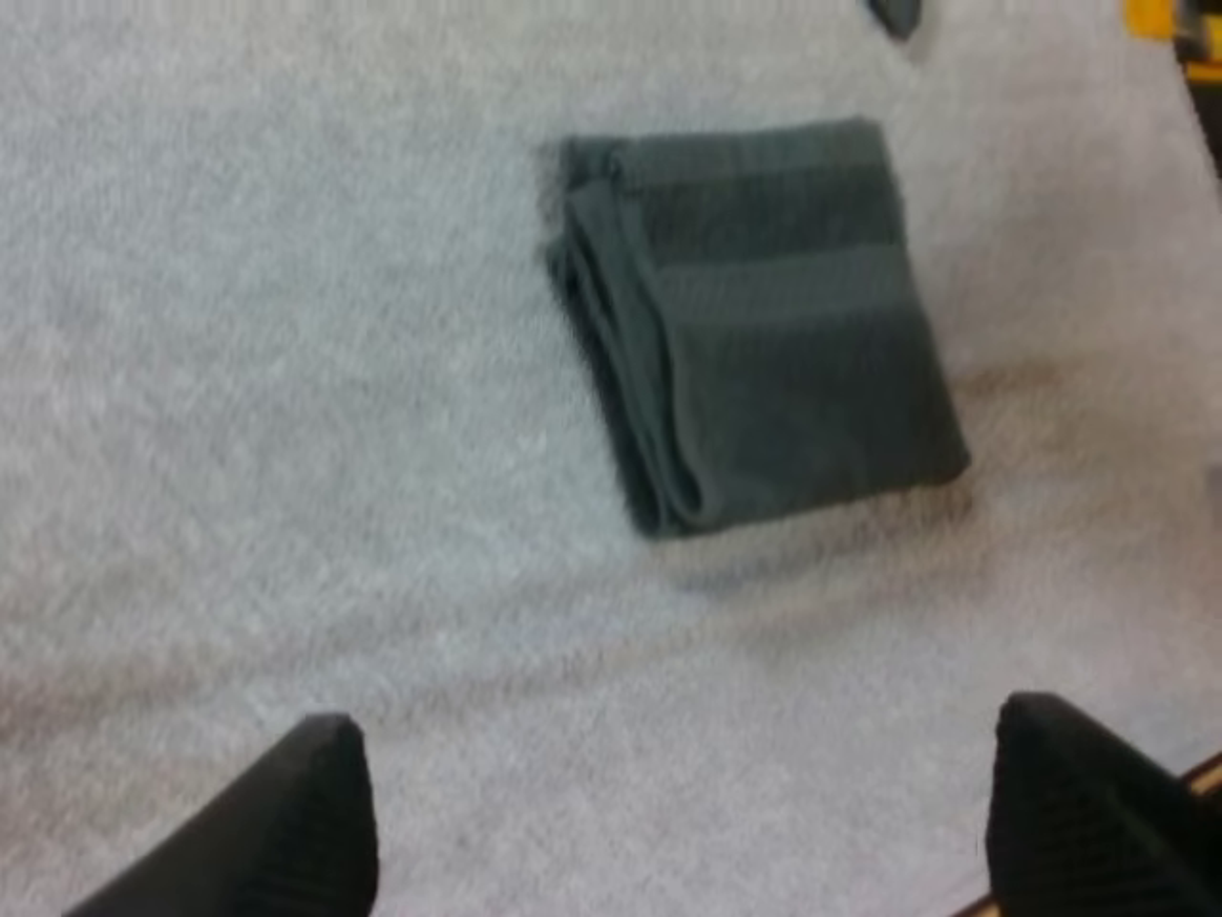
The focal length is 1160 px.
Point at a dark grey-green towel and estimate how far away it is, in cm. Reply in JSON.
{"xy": [732, 272], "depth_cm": 44.7}
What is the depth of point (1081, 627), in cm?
51.5
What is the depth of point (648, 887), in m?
0.388
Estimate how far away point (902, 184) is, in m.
0.506
